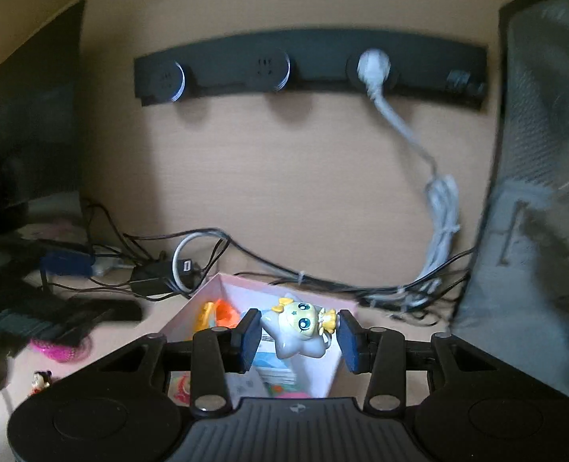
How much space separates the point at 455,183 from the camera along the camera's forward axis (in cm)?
33.0

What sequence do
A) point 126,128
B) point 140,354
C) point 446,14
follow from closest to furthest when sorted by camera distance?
1. point 140,354
2. point 446,14
3. point 126,128

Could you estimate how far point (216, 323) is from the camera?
36.9 cm

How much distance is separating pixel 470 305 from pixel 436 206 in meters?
0.125

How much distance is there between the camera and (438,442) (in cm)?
3.8

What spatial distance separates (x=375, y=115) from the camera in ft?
1.097

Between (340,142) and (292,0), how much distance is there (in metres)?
0.204

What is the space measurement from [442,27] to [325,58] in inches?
6.01

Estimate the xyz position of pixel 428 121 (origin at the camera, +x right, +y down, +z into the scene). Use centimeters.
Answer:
(17.2, -13.6, 31.4)

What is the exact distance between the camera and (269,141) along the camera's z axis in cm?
38.8

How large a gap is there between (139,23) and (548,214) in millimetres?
610

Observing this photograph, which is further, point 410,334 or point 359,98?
point 410,334

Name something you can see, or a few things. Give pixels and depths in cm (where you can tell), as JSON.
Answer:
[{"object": "dark computer case", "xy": [552, 176]}, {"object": "pink net", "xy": [62, 354]}, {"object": "pink box", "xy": [330, 374]}, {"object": "star toy", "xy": [298, 329], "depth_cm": 12.6}, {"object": "monitor", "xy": [24, 116]}, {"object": "black socket strip", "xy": [310, 69], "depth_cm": 31.6}]

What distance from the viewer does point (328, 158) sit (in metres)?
0.375

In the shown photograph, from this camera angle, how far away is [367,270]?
0.424m

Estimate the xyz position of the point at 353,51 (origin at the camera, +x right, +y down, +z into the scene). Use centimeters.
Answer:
(7.6, -20.8, 29.1)

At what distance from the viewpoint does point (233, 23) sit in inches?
12.87

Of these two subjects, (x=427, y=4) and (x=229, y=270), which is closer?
(x=427, y=4)
